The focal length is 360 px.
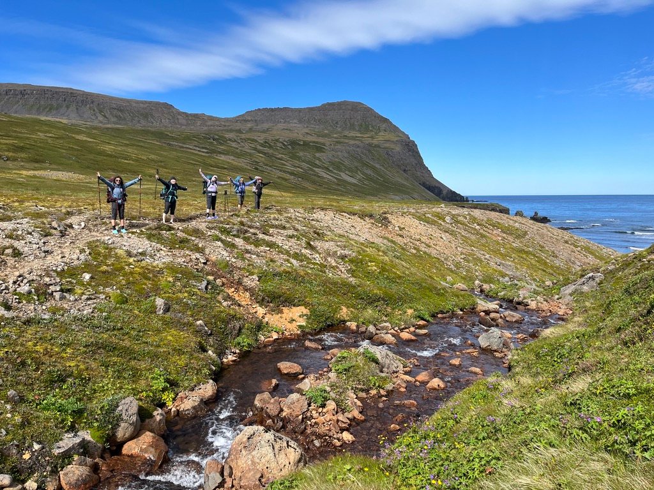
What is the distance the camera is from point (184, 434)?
14.5 meters

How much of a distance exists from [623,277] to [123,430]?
37.3 metres

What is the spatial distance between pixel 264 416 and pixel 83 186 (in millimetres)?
58380

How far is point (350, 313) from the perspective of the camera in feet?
93.6

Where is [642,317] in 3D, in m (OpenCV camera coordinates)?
(13.53, 3.11, 15.41)

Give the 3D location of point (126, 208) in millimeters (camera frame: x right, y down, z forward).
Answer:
(-22311, -4079, 39875)

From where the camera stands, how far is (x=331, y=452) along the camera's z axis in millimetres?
13391

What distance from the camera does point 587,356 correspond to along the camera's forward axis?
13945mm

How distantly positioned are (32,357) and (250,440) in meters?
10.2

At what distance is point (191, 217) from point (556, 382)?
32796 millimetres

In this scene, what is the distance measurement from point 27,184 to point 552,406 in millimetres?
67258

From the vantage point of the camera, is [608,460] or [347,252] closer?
[608,460]

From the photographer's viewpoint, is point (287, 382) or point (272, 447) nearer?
point (272, 447)

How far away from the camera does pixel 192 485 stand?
11859mm

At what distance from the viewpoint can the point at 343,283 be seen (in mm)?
31562

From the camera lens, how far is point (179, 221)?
111ft

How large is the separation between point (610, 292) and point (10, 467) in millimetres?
35635

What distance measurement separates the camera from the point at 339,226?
45.4 meters

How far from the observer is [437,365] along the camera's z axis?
21.3m

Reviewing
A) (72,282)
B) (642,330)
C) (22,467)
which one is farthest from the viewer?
(72,282)

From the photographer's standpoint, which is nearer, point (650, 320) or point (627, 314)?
point (650, 320)

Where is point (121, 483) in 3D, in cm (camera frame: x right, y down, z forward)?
(-673, 781, 1173)

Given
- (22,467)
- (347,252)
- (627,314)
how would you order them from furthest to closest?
(347,252) → (627,314) → (22,467)
